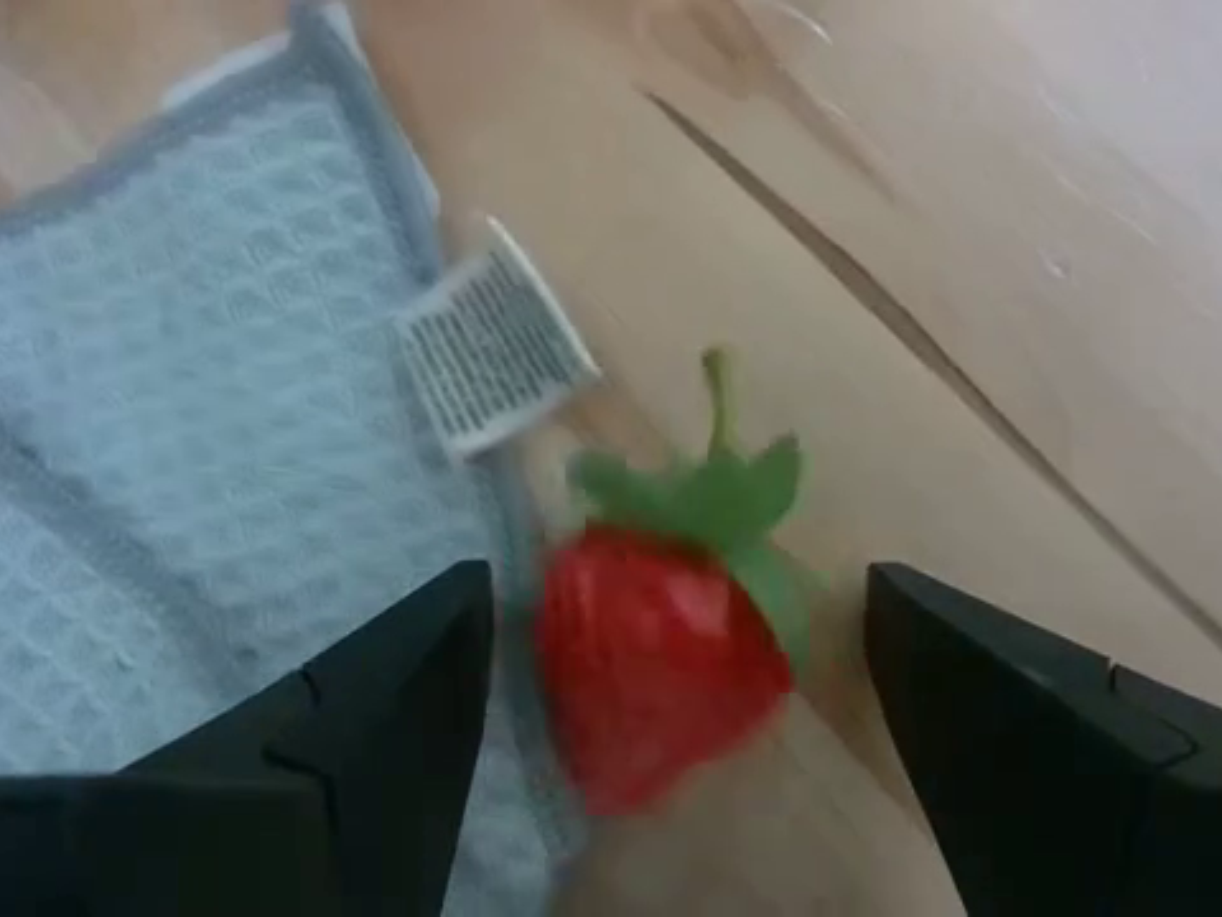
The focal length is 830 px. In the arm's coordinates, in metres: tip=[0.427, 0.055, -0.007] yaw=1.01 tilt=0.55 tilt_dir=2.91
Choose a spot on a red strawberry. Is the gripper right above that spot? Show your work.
Red strawberry: at (663, 658)
Spot straight below the gripper: (703, 597)
Error right in the picture ≈ -0.002 m
Error up in the picture ≈ -0.006 m
Picture right, in the arm's axes = (cos(yaw), sin(yaw)) = (cos(1.01), sin(1.01)) = (0.532, 0.847)
Picture up, in the arm's axes = (-sin(yaw), cos(yaw)) = (-0.847, 0.532)
Move = error right × picture right + error up × picture up = -0.002 × (0.532, 0.847) + (-0.006) × (-0.847, 0.532) = (0.004, -0.005) m
Goal = tip + move = (0.427, 0.055) + (0.004, -0.005) = (0.431, 0.050) m
Length of the move = √(0.004² + (-0.005)²) = 0.006 m
Lined up (within 0.02 m)? 0.006 < 0.02, so yes
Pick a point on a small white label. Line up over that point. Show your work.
Small white label: at (500, 357)
Spot straight below the gripper: (703, 597)
Error right in the picture ≈ -0.026 m
Error up in the picture ≈ 0.032 m
Picture right, in the arm's axes = (cos(yaw), sin(yaw)) = (cos(1.01), sin(1.01)) = (0.532, 0.847)
Picture up, in the arm's axes = (-sin(yaw), cos(yaw)) = (-0.847, 0.532)
Move = error right × picture right + error up × picture up = -0.026 × (0.532, 0.847) + 0.032 × (-0.847, 0.532) = (-0.041, -0.005) m
Goal = tip + move = (0.427, 0.055) + (-0.041, -0.005) = (0.386, 0.050) m
Length of the move = √((-0.041)² + (-0.005)²) = 0.041 m
Lined up to begin with (within 0.02 m)? 0.041 ≥ 0.02, so no
